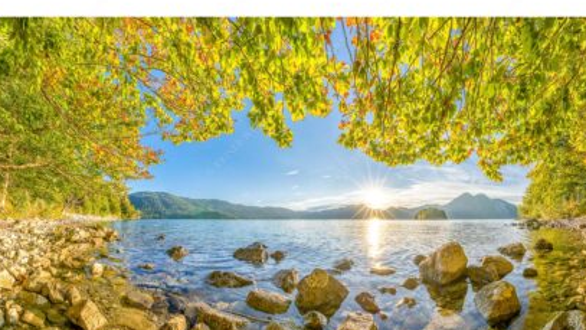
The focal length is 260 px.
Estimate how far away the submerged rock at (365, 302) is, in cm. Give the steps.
Edges: (359, 293), (377, 313)
Physical span ≈ 35.6 cm
Apparent span = √((377 − 359)² + (313 − 293)²) = 27 px
Depth = focal length × physical span ÷ apparent span = 260 × 35.6 ÷ 27 = 342.8 cm
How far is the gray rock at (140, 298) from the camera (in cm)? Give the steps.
Edges: (124, 294), (153, 304)
Physical span ≈ 38.1 cm
Apparent span = √((153 − 124)² + (304 − 294)²) = 31 px
Depth = focal length × physical span ÷ apparent span = 260 × 38.1 ÷ 31 = 319.5 cm
